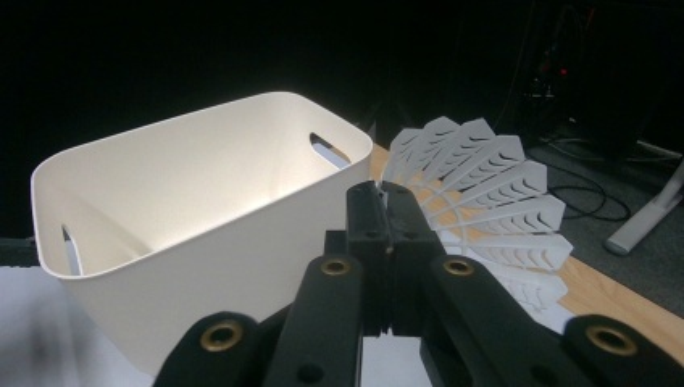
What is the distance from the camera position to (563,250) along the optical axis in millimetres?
128

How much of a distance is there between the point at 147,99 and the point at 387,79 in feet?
3.082

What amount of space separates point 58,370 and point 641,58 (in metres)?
1.768

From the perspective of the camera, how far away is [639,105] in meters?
1.274

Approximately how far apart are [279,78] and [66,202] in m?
1.060

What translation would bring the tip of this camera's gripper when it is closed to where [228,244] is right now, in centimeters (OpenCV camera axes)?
(-8.8, 3.0, 13.5)

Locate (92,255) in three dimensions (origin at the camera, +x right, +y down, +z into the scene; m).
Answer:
(-0.225, 0.057, 0.315)

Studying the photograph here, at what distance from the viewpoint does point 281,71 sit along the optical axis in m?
1.272

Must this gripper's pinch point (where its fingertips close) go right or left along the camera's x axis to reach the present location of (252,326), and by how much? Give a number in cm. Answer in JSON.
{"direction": "left", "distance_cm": 2.4}

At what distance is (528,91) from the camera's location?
1.551m

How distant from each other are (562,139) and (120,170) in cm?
202.1

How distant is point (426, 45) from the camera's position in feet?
4.539

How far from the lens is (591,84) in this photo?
159.6 centimetres

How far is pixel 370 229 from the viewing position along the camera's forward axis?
0.085 metres

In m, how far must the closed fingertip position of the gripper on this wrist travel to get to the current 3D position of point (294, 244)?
0.191

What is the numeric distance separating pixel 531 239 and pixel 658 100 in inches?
59.56

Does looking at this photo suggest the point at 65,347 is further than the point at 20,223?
No

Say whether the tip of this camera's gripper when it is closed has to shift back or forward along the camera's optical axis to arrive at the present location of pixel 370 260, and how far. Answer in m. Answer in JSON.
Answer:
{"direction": "back", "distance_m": 0.032}

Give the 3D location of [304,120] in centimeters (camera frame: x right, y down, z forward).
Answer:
(-4.3, -8.5, 41.0)

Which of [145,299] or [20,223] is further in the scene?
[20,223]

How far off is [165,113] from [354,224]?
1.190 metres

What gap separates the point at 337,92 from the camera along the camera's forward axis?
1.467m

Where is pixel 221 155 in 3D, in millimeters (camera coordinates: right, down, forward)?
(-139, -44, 410)

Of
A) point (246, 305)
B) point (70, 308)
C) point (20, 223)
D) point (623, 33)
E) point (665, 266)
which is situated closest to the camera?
point (246, 305)

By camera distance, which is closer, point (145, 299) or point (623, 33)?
point (145, 299)

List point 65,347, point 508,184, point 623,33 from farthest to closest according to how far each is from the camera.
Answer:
1. point 623,33
2. point 65,347
3. point 508,184

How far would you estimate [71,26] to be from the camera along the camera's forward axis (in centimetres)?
87.2
